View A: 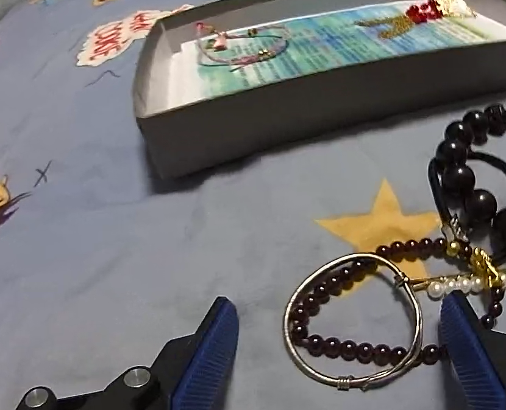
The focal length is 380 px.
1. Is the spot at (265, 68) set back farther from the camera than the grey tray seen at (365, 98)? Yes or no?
yes
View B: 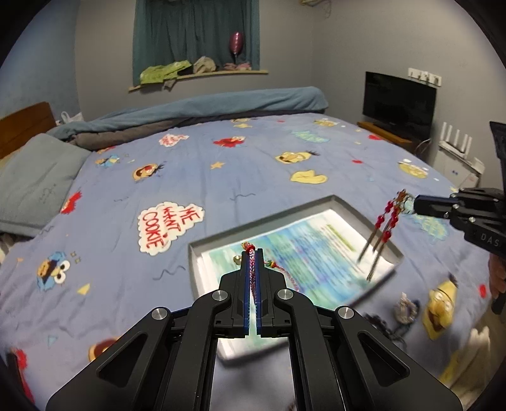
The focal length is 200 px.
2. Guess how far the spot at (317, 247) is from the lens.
31.4 centimetres
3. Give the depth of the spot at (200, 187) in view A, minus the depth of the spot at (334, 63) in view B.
-144.7 centimetres
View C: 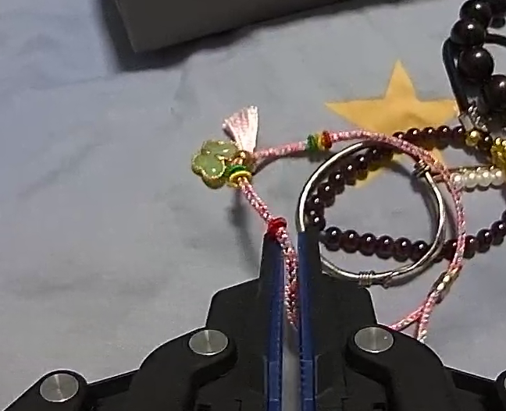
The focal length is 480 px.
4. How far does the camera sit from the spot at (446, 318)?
13.4 centimetres
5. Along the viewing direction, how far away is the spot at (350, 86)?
16.9 centimetres
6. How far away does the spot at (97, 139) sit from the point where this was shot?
16.2 centimetres
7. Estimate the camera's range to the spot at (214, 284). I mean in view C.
13.9 centimetres
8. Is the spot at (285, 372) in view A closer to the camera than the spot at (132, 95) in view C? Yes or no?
yes
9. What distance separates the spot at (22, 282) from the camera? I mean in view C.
13.5 centimetres
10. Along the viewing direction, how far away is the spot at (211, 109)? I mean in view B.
101.0 centimetres
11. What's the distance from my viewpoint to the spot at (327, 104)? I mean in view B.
114.6 centimetres
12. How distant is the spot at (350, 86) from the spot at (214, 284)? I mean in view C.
8.7 centimetres
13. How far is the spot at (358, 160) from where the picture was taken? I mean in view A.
16.3 centimetres
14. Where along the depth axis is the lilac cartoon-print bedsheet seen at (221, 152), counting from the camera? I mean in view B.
66.9 centimetres
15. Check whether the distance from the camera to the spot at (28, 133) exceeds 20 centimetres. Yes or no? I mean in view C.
no
